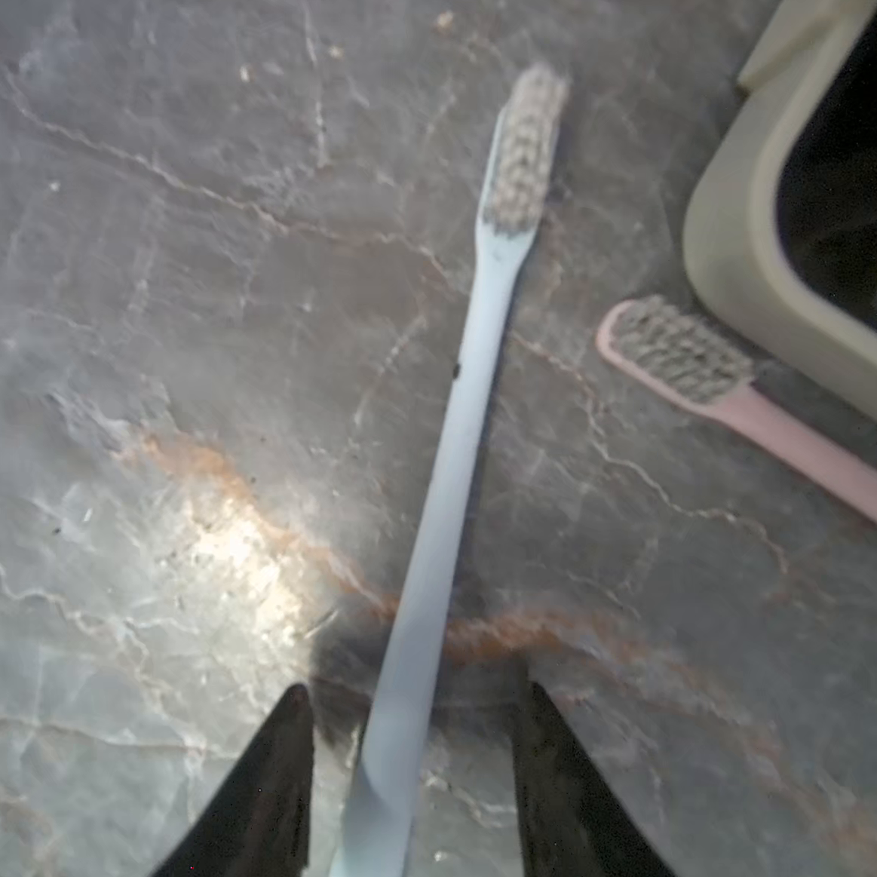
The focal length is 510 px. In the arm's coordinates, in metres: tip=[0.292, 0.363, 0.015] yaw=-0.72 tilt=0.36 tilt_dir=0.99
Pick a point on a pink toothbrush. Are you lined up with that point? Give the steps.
Pink toothbrush: pixel (654, 342)
Spot straight below the gripper: (412, 713)
Error right in the picture ≈ 0.038 m
Error up in the picture ≈ 0.065 m
Picture right, in the arm's axes = (cos(yaw), sin(yaw)) = (cos(-0.72), sin(-0.72)) = (0.752, -0.659)
Picture up, in the arm's axes = (-sin(yaw), cos(yaw)) = (0.659, 0.752)
Move = error right · picture right + error up · picture up = 0.038 · (0.752, -0.659) + 0.065 · (0.659, 0.752) = (0.071, 0.024) m
New position = tip + move = (0.292, 0.363) + (0.071, 0.024) = (0.363, 0.387) m
Distance to move = √(0.071² + 0.024²) = 0.075 m
Lined up (within 0.02 m)? 0.075 ≥ 0.02, so no
